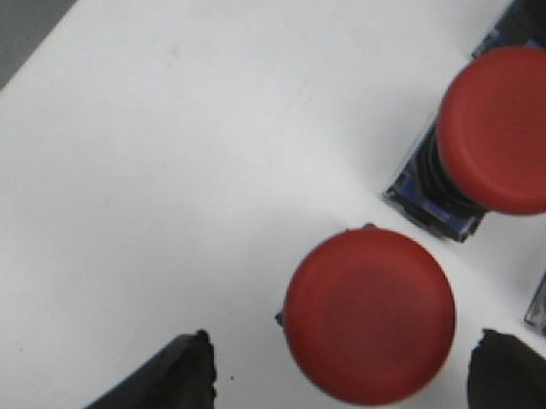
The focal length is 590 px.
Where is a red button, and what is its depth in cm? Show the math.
Location: (369, 306)
Edge pixels: (308, 255), (431, 378)
Span in pixels = sqrt((431 - 308)^2 + (378 - 255)^2) = 174 px
True span ≈ 3.8 cm
Depth = focal length * true span / span in pixels = 590 * 3.8 / 174 = 12.9 cm
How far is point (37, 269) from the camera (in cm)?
19.6
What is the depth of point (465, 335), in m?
0.21
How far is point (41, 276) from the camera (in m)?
0.20
